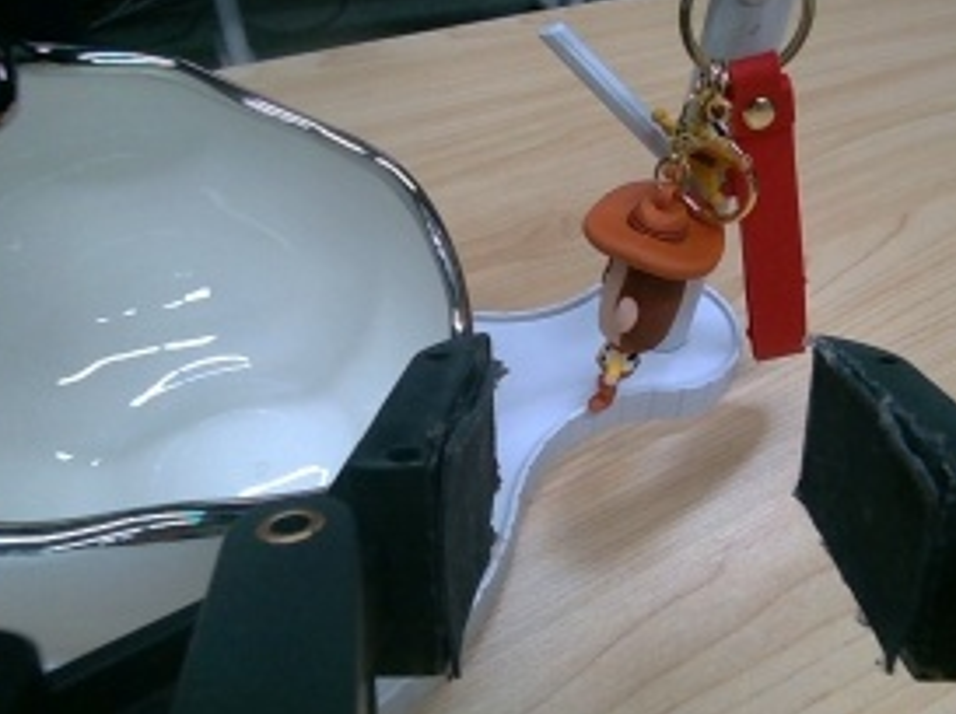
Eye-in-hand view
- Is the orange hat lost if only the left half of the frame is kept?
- yes
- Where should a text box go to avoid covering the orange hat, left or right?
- left
